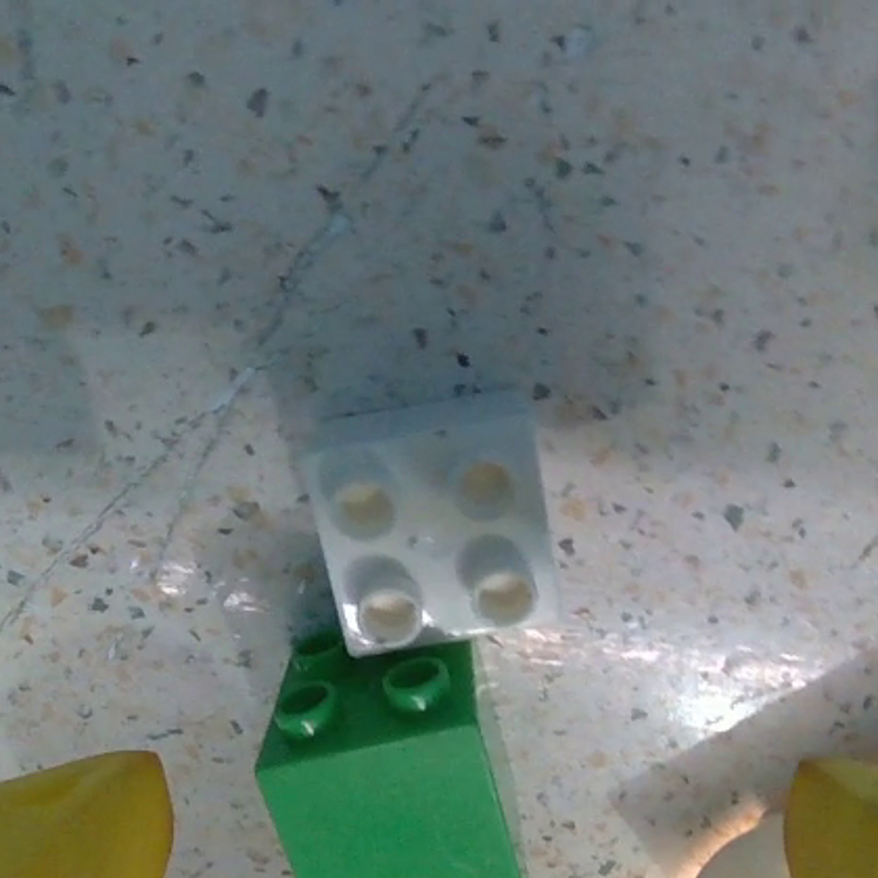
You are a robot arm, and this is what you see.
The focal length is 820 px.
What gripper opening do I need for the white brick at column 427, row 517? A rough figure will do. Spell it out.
Thirty-one millimetres.
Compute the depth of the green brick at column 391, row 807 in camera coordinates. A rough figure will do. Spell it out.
One hundred twelve millimetres.
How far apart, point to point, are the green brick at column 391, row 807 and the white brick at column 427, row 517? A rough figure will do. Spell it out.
Forty-one millimetres.
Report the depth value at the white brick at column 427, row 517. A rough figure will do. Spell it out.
One hundred ten millimetres.
